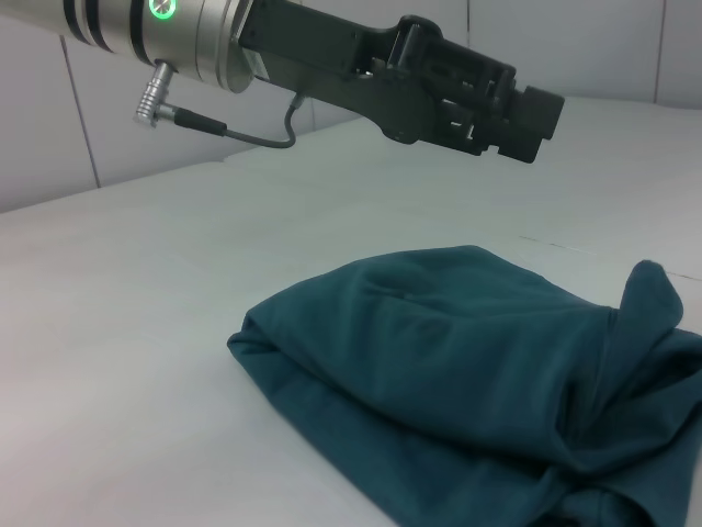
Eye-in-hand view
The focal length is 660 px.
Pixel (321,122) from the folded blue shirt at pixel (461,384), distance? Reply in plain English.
Estimated: 905mm.
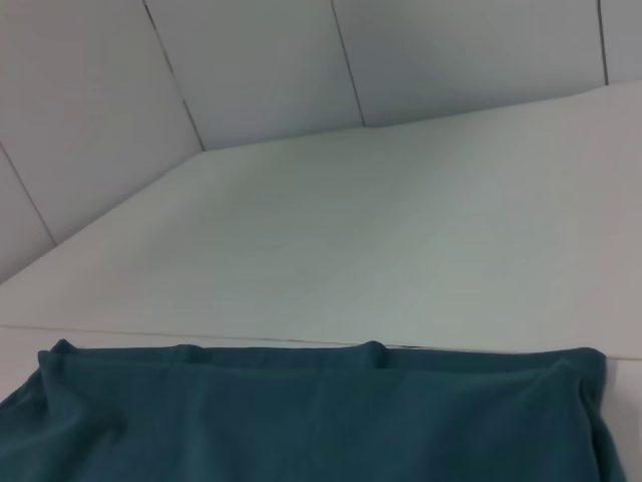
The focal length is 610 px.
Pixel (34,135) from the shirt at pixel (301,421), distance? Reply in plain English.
Estimated: 777mm.
